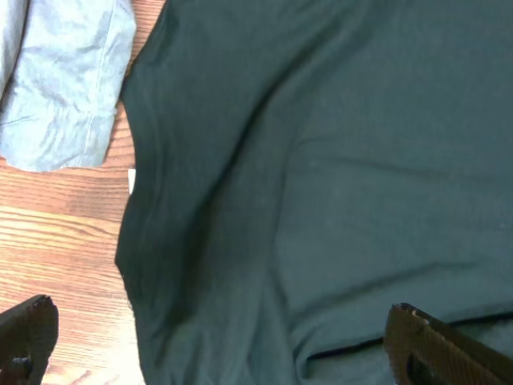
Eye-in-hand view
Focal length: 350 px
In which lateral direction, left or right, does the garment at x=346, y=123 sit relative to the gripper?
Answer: right
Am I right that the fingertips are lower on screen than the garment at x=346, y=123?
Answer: yes
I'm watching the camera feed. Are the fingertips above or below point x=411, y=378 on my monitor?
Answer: above
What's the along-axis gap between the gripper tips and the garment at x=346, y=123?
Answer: about 25.1 centimeters
